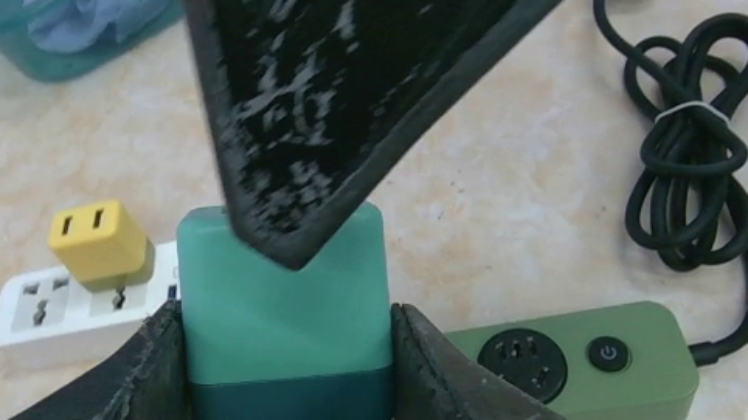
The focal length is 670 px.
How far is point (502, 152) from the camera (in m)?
0.39
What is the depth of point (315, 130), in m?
0.09
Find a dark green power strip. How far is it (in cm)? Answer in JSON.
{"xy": [627, 389], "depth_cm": 26.8}
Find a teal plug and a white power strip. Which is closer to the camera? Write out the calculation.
Teal plug: pixel (289, 329), depth ≈ 12.7 cm
White power strip: pixel (65, 324), depth ≈ 36.7 cm
Compare the depths: 12.7 < 36.7
Closer to the camera: teal plug
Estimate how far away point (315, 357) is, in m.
0.13
